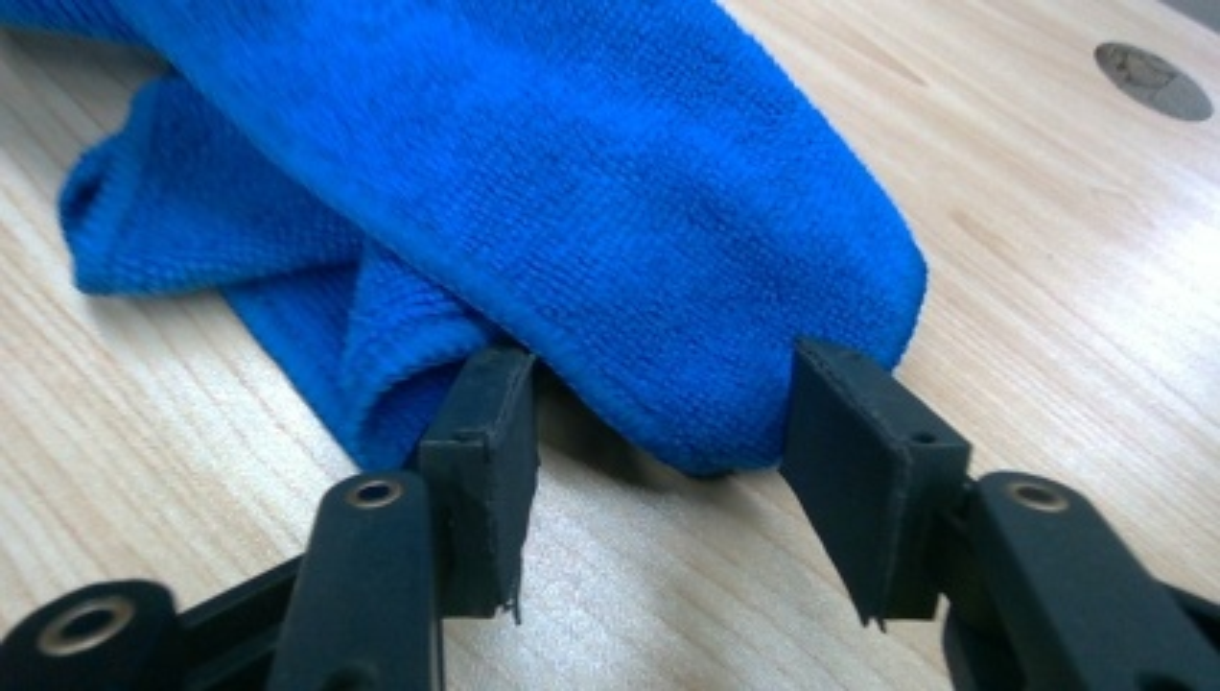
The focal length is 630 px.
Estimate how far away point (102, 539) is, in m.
0.094
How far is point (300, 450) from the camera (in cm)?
10.7
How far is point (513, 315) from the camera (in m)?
0.100
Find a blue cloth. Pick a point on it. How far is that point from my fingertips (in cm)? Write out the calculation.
Where the fingertips would meet: pixel (658, 381), depth ~ 11.2 cm
Blue cloth: pixel (582, 174), depth ~ 11.1 cm
Ahead = object depth - fingertip depth = 11.1 - 11.2 = -0.1 cm
Right of the fingertips ~ -1.3 cm
Down from the fingertips ~ -3.7 cm
Distance = sqrt(ahead**2 + right**2 + down**2) = sqrt((-0.1)**2 + (-1.3)**2 + (-3.7)**2) = 3.9 cm
